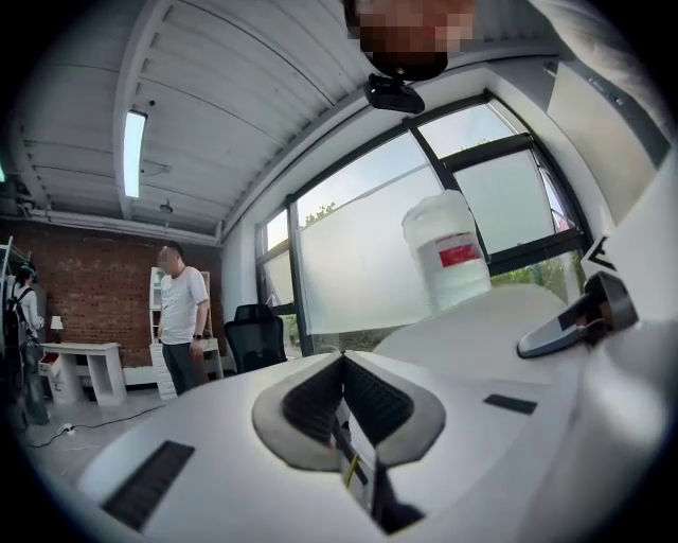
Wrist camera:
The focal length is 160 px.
Q: Give me the range from the camera to point [391, 288].
(A) 69cm
(B) 231cm
(C) 126cm
A: C
Q: What's the 3D distance point [348, 222] to point [407, 165]?
(A) 125cm
(B) 48cm
(C) 201cm
(D) 77cm
A: D
Q: How far is point [353, 326] located from point [427, 206]?
(A) 121cm
(B) 69cm
A: A
Q: Is point [407, 165] out past 300cm from the camera?
(A) No
(B) Yes
A: A
